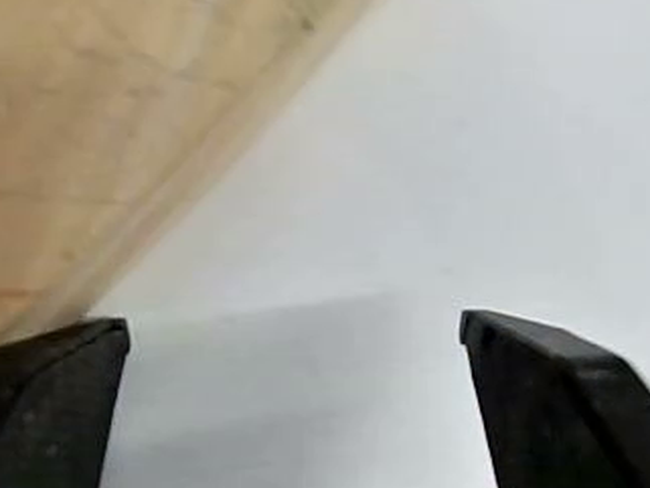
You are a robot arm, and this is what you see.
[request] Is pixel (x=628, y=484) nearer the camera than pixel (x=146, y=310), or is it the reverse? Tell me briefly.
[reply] Pixel (x=628, y=484), by the look of it.
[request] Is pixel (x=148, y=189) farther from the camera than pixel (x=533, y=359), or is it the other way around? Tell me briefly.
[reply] Pixel (x=148, y=189), by depth.
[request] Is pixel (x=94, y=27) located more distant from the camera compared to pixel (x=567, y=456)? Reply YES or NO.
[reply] YES.
